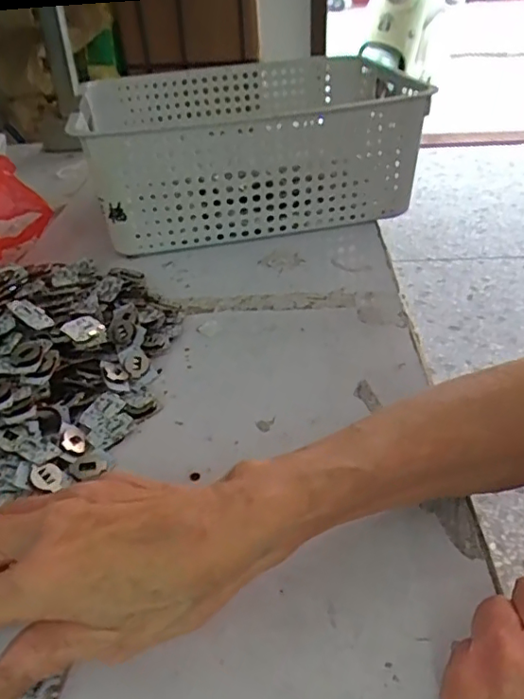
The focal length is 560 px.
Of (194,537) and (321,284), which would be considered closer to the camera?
(194,537)

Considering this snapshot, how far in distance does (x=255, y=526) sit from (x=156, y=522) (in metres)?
0.039

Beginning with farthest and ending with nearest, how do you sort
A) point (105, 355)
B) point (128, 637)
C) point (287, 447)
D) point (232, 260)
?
point (232, 260) > point (105, 355) > point (287, 447) > point (128, 637)

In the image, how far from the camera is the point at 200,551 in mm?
214

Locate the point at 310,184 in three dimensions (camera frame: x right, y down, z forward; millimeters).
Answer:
(48, -164, 554)

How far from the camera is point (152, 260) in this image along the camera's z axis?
0.555m

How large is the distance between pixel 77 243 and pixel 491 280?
1.948 meters

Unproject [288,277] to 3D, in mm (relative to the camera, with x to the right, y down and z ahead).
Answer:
(25, -66, 519)

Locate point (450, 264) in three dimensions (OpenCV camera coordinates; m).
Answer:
(0.810, -0.363, 2.397)

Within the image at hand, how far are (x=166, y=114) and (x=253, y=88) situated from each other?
11.9cm

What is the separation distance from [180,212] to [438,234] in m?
2.412

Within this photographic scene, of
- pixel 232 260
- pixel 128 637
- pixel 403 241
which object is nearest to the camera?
pixel 128 637

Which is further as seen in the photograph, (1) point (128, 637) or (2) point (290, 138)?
(2) point (290, 138)

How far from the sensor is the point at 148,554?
212mm

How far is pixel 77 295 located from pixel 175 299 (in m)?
0.095

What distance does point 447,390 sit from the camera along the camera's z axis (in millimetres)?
274

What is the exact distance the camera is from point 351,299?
47.7cm

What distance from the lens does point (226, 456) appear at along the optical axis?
0.338m

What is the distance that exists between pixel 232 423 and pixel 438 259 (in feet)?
7.455

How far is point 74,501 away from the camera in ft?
0.769

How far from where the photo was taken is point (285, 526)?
0.726 feet

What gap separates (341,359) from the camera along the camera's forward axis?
1.337 ft

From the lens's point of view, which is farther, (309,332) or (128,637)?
(309,332)
